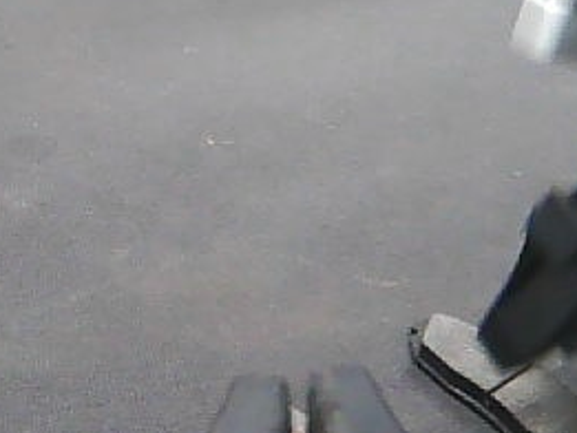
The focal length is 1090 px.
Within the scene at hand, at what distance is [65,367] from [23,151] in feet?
0.59

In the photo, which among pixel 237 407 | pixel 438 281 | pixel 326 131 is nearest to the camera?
pixel 237 407

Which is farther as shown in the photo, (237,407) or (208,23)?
(208,23)

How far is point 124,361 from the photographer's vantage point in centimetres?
47.0

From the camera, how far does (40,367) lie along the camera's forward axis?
1.517 feet

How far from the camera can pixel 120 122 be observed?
2.089ft

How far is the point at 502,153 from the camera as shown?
64.4 cm

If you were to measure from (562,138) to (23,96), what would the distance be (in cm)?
32.8

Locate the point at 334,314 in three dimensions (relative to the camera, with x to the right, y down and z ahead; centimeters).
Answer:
(2.1, 4.5, 50.6)

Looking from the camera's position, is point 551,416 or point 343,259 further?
point 343,259

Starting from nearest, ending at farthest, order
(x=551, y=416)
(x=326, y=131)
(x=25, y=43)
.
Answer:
(x=551, y=416), (x=326, y=131), (x=25, y=43)

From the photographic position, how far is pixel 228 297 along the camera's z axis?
0.51 metres

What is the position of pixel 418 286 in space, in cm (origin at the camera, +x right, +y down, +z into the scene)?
(6.3, 3.4, 52.9)

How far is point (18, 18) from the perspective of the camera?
0.74 metres

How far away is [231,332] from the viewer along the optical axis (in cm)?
49.1

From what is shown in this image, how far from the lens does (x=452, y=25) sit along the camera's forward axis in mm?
791

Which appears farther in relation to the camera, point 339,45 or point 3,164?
point 339,45

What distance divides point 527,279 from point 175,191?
0.757 ft

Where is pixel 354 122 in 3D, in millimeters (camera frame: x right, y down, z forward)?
(40, -57, 660)

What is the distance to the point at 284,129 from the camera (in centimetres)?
64.5

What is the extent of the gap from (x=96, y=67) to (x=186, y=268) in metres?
0.22

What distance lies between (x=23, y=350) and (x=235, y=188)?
0.16 meters

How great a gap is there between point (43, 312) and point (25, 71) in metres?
0.24
